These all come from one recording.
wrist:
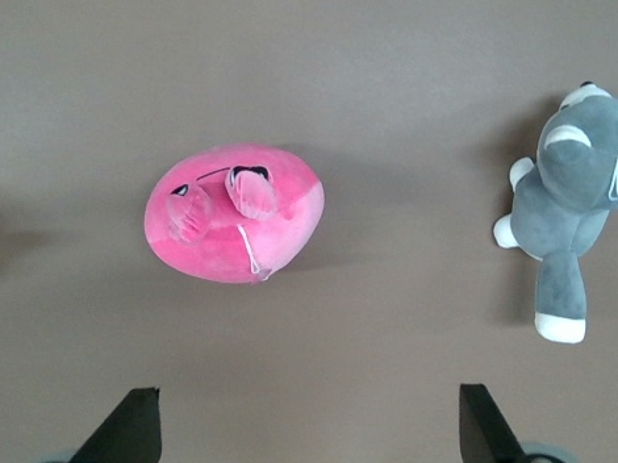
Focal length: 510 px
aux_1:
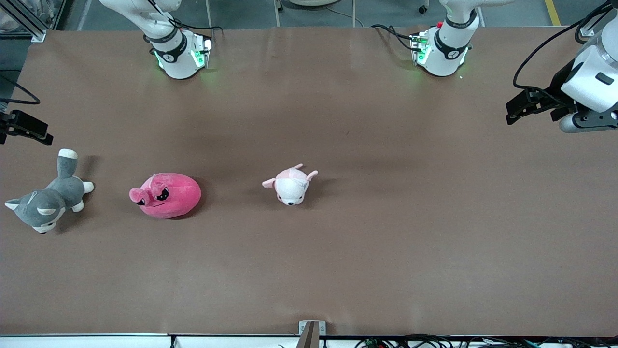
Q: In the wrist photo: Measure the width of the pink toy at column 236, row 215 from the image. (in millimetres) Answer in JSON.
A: {"result_mm": 179}
